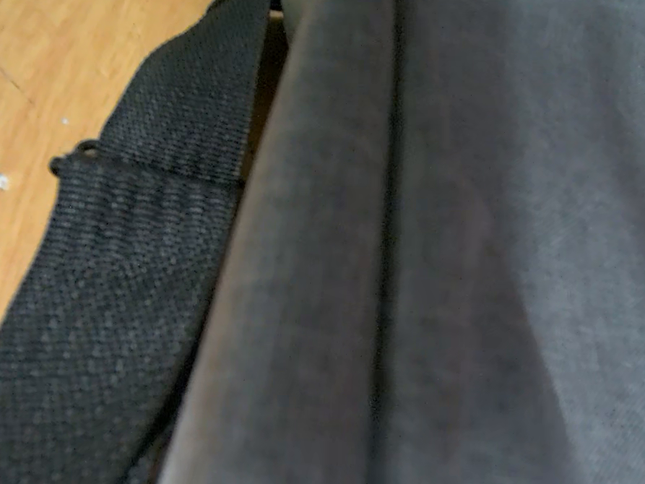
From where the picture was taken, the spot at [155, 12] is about 161 mm away.
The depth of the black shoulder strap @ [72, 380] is 77 mm.
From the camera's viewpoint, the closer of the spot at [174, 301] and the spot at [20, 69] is the spot at [174, 301].
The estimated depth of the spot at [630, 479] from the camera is 72 mm.
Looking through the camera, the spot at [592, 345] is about 82 mm away.
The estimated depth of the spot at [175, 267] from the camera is 84 mm.
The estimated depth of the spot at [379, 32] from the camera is 84 mm.
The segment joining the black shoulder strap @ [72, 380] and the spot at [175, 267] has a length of 22 mm.
